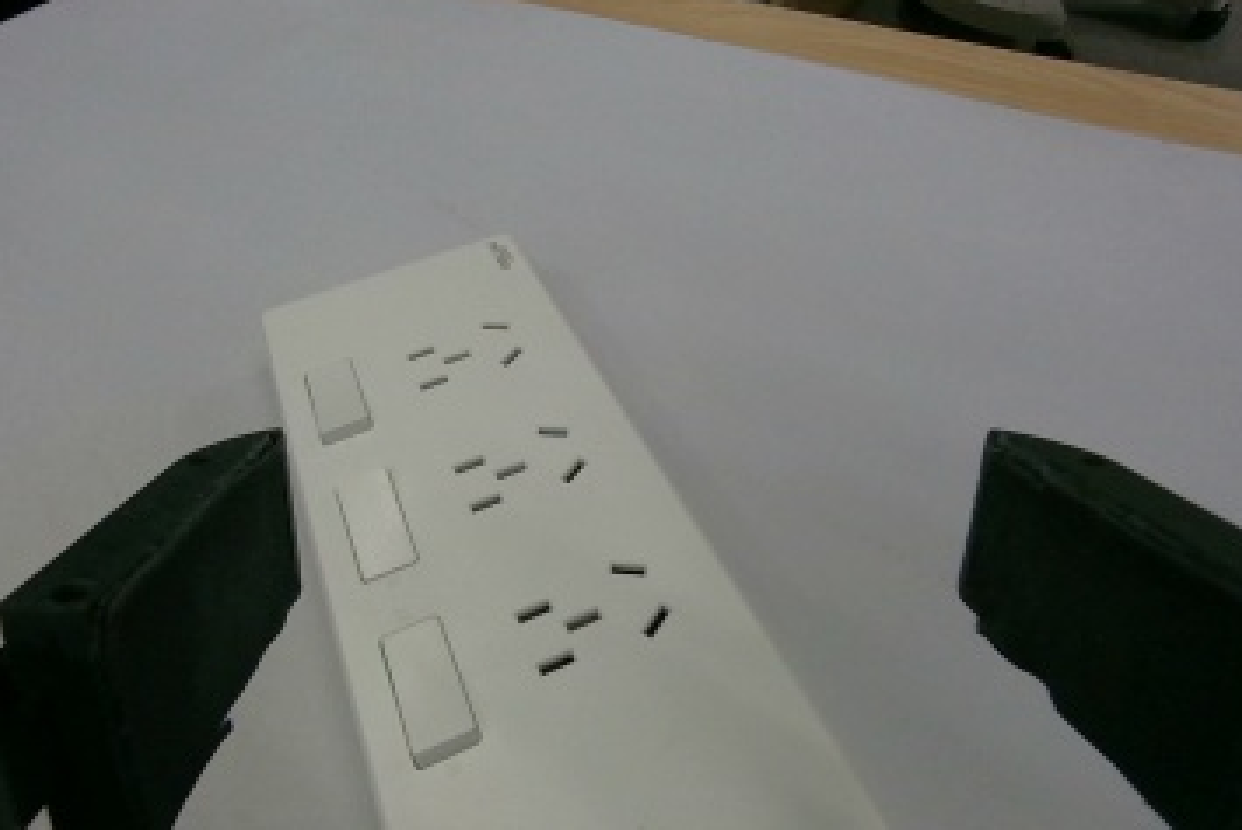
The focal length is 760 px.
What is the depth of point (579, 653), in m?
0.160
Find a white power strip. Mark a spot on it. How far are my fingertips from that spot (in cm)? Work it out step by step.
Where the fingertips would meet: at (618, 453), depth ≈ 11.2 cm
White power strip: at (579, 695), depth ≈ 15.4 cm
Forward = object depth − fingertip depth = 15.4 − 11.2 = 4.2 cm
Right of the fingertips ≈ -0.5 cm
Down from the fingertips ≈ 5.1 cm
Straight-line distance = √(forward² + right² + down²) = √(4.2² + (-0.5)² + 5.1²) = 6.6 cm
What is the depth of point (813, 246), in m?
0.274
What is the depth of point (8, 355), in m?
0.270
